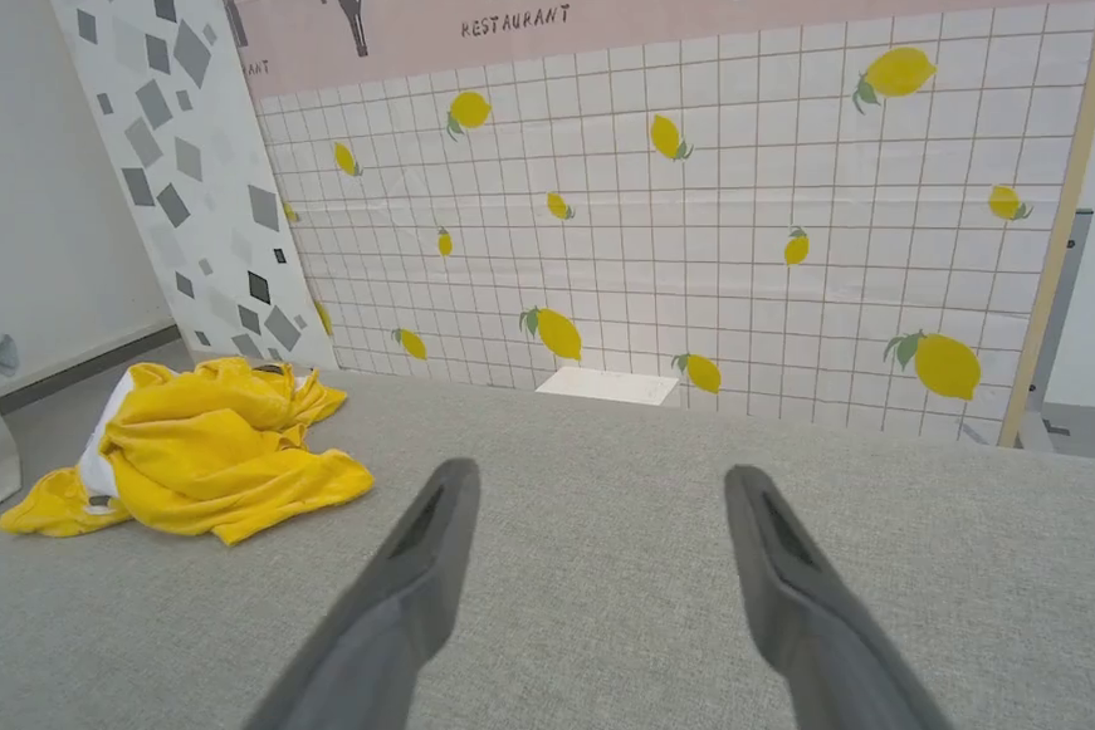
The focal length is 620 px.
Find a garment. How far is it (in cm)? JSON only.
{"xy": [218, 470], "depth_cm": 36.8}
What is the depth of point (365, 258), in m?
1.16
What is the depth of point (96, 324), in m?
1.73
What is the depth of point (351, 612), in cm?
7.5
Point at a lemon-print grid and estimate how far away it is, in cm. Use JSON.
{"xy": [670, 282], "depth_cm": 92.5}
